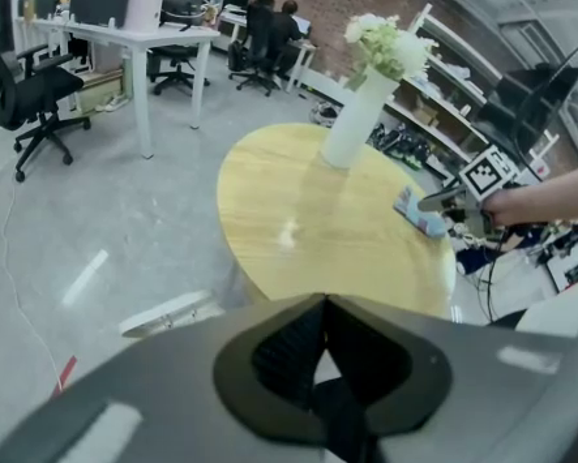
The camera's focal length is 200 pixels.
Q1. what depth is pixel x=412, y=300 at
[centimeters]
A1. ~30.3 cm

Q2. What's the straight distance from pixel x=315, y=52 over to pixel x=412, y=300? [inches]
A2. ~147.4 in

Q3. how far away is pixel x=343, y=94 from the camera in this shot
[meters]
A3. ~2.787 m

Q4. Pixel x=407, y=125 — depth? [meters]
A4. ~2.432 m

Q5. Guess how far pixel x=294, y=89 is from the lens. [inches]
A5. ~107.5 in

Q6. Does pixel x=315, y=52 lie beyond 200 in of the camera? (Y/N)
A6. N

